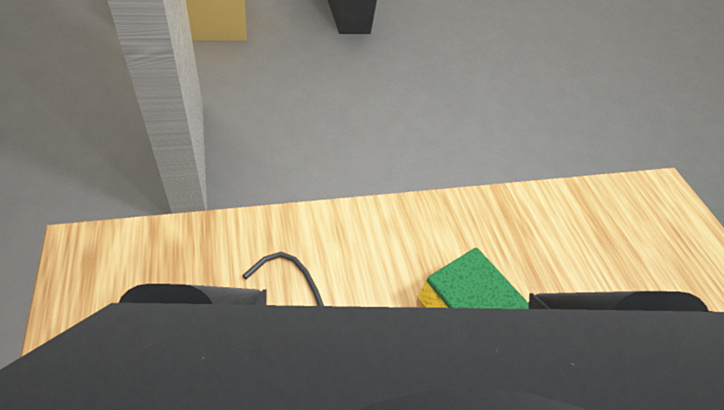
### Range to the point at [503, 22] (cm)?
227.1 centimeters

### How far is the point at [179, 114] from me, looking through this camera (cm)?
98.8 centimeters

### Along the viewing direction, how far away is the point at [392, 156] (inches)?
62.4 inches

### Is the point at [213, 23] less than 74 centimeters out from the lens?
no

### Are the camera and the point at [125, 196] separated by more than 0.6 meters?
yes

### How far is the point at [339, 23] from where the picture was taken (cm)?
195.9 centimeters

